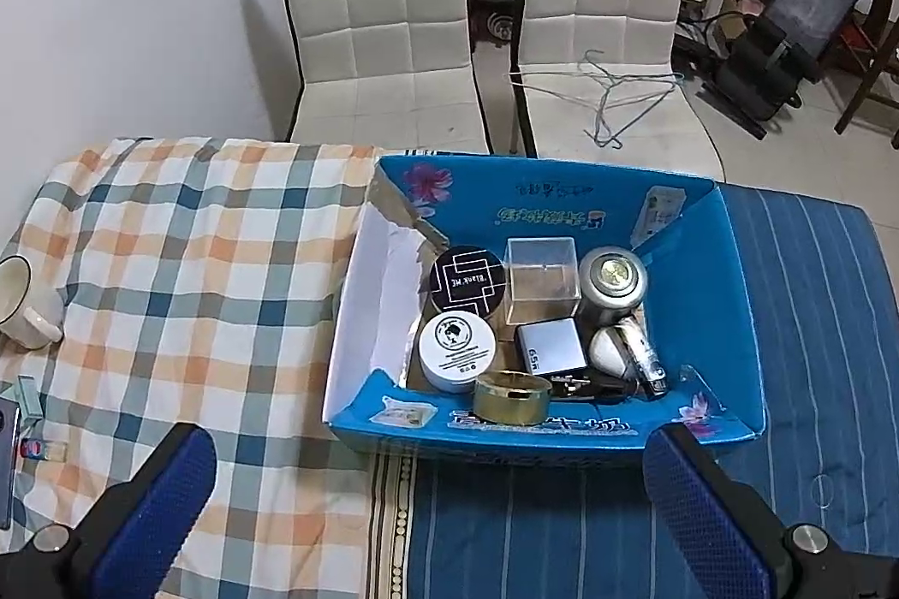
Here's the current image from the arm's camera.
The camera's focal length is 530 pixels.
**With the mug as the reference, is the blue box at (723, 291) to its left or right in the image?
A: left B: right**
B

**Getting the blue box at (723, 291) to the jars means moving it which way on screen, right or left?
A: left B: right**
A

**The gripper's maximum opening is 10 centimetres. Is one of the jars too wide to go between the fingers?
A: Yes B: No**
B

